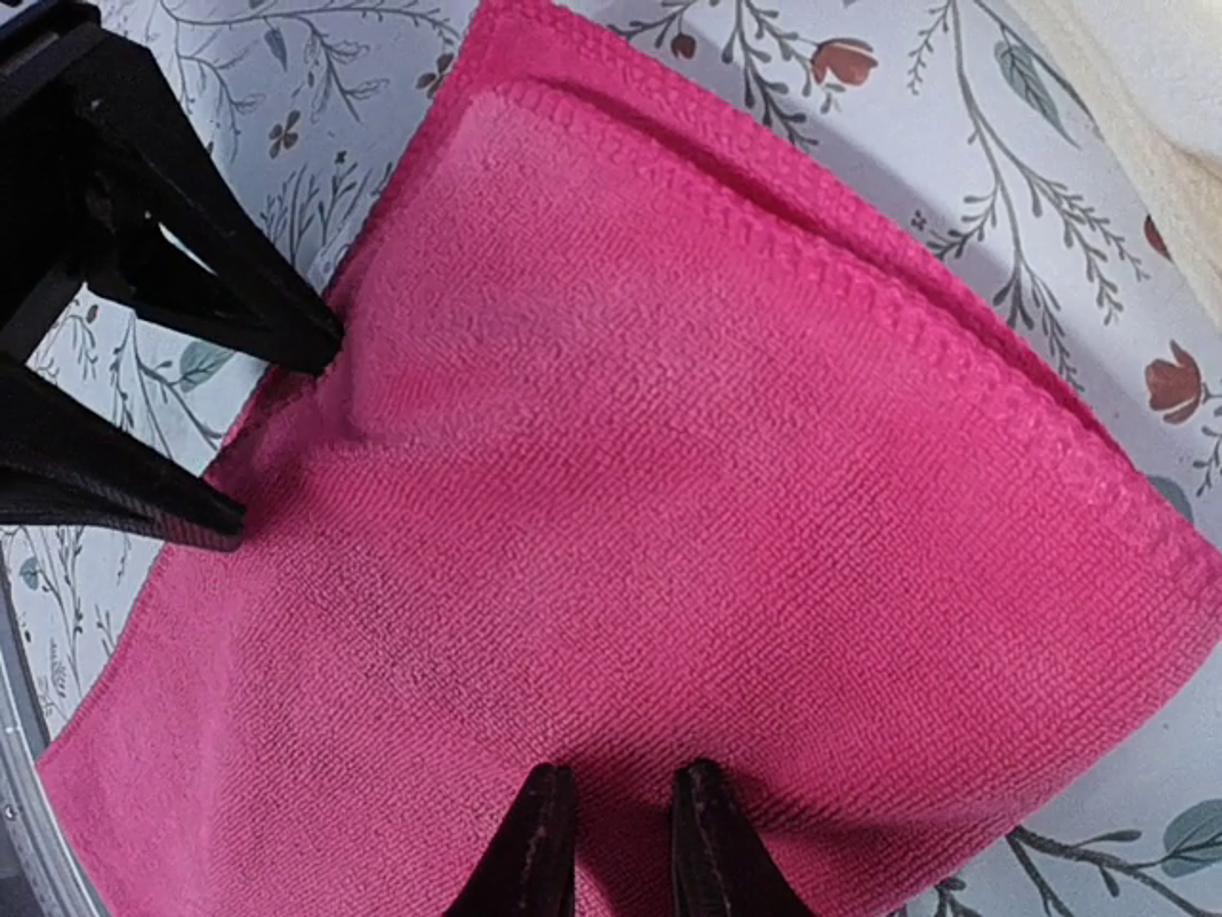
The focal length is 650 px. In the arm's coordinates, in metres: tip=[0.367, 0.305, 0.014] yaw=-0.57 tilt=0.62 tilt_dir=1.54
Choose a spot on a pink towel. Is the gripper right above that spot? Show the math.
Pink towel: pixel (663, 472)
Spot straight below the gripper: (623, 786)
Error right in the image ≈ 0.009 m
Error up in the image ≈ 0.049 m
Image right, in the arm's axes = (cos(yaw), sin(yaw)) = (cos(-0.57), sin(-0.57)) = (0.842, -0.540)
Image up, in the arm's axes = (-sin(yaw), cos(yaw)) = (0.540, 0.842)
Move = error right · image right + error up · image up = 0.009 · (0.842, -0.540) + 0.049 · (0.540, 0.842) = (0.034, 0.036) m
Goal = tip + move = (0.367, 0.305) + (0.034, 0.036) = (0.401, 0.341) m
Distance to move = √(0.034² + 0.036²) = 0.050 m
Lined up (within 0.02 m)? 0.050 ≥ 0.02, so no
